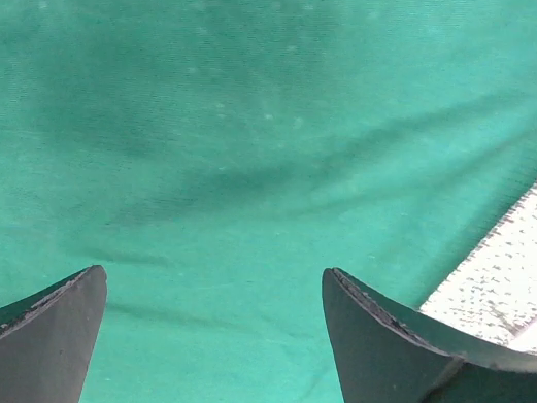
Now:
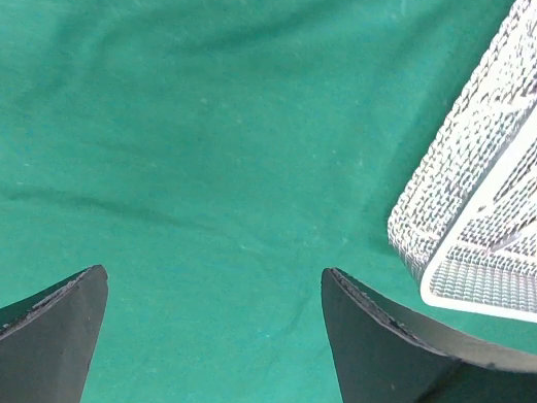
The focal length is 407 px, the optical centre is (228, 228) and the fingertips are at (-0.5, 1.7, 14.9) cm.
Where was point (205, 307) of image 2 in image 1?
[222, 384]
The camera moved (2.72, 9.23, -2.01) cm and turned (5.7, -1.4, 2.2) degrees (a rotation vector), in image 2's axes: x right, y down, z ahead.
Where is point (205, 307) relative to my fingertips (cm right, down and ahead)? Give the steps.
Same point in image 1: (222, 384)
Lens distortion: small
Corrected for the turn = (222, 384) rotated by (-5.7, 1.4, -2.2) degrees = (239, 432)
Shift in y = 432 - 307 = 125 px
Pixels from centre = 432 - 228 = 204 px
Depth = (focal length · move down - pixels from centre · move ahead) / shift = (407 · 9.23 - 204 · (-2.01)) / 125 = (3756.61 - (-410.04)) / 125 = 4166.65 / 125 = 33.3 cm
Right of the camera = (x - centre x) · depth / focal length = (205 - 228) · 33.3 / 407 = -1.9 cm
Down from the camera = (y - centre y) · depth / focal length = (307 - 228) · 33.3 / 407 = 6.5 cm
From the fingertips = (right, down, depth) - fingertips = (-1.9, 6.5, 33.3) - (-0.5, 1.7, 14.9) = (-1.4, 4.8, 18.4) cm
If I closed now, would that point be between the fingertips? no
